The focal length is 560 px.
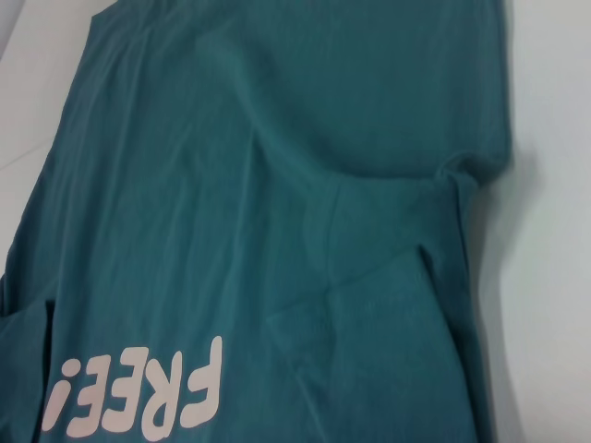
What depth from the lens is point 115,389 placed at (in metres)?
0.365

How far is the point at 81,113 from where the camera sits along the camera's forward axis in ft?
1.992

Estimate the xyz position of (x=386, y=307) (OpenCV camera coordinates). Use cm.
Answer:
(3.9, 3.8, 25.2)

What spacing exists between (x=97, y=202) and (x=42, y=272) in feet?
0.278

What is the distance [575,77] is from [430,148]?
69 millimetres

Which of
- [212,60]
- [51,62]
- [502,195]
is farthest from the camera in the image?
[51,62]

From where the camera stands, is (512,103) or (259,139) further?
(259,139)

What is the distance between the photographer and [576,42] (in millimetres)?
256

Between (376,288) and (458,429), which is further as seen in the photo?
(376,288)

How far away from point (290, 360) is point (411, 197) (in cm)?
9.9

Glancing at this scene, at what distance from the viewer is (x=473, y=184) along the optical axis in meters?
0.254

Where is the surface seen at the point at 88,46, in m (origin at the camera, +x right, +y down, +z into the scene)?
(-0.261, -0.219, 0.694)

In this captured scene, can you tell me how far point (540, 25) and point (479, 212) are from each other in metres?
0.100

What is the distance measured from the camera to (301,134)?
34.9cm

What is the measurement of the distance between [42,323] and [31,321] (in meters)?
0.016

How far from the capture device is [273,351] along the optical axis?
28.6 cm

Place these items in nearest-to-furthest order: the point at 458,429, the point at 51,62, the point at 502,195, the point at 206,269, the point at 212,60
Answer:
the point at 458,429, the point at 502,195, the point at 206,269, the point at 212,60, the point at 51,62

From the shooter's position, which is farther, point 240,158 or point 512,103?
point 240,158

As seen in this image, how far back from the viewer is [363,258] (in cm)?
27.2

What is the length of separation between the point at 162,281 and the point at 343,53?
19.2 cm

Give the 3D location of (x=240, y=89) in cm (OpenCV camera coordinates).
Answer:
(-4.6, -10.3, 42.5)

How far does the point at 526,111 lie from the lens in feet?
0.847

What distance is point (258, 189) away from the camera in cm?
35.3
